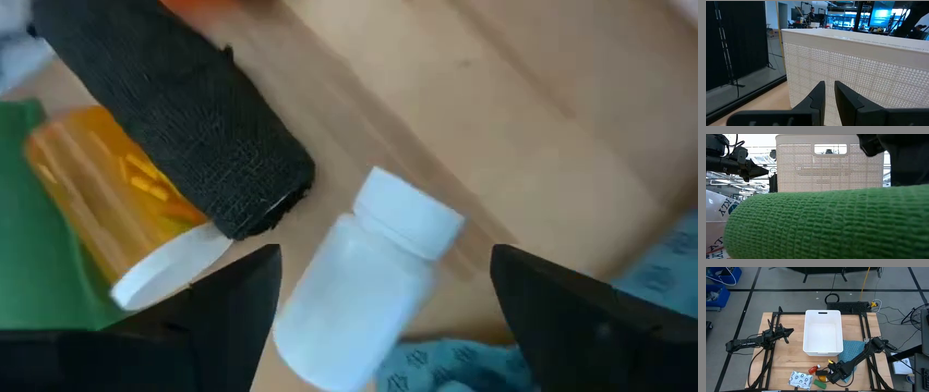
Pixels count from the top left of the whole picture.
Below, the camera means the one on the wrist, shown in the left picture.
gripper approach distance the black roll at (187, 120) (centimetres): 0.7
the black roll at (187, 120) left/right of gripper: left
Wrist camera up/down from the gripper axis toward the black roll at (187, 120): up
